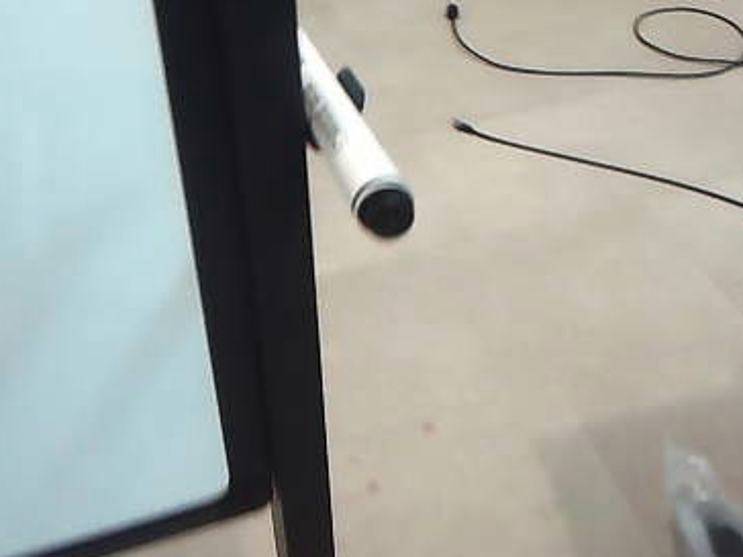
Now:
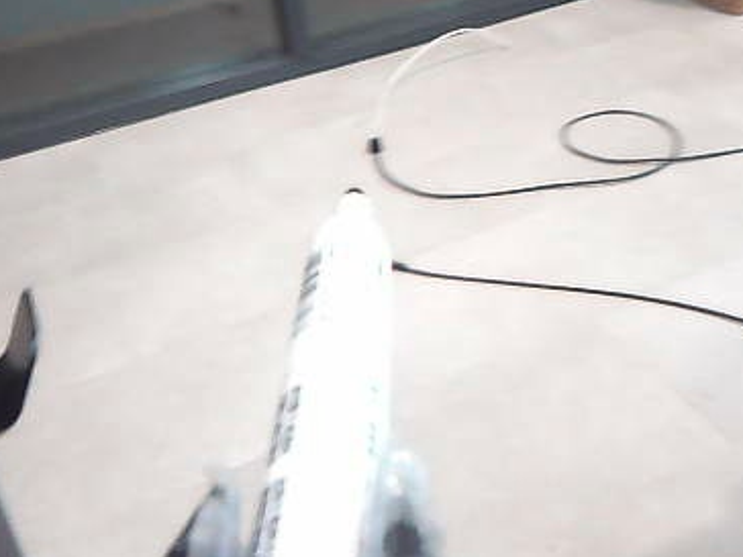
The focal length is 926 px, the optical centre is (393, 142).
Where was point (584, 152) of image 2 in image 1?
[655, 45]
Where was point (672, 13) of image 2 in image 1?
out of view
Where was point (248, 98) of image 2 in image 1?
out of view
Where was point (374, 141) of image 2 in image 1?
[453, 8]
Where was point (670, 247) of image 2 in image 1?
[722, 145]
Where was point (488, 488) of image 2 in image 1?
[525, 330]
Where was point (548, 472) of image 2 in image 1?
[580, 324]
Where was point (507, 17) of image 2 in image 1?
out of view
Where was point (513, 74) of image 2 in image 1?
out of view
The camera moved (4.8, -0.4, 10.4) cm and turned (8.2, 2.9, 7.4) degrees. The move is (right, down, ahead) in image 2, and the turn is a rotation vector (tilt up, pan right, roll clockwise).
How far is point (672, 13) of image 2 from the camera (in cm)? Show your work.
Match in image 1: out of view, so can't triangulate
Estimated depth ≈ 256.9 cm
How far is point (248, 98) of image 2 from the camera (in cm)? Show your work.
Match in image 1: out of view, so can't triangulate
Estimated depth ≈ 234.0 cm
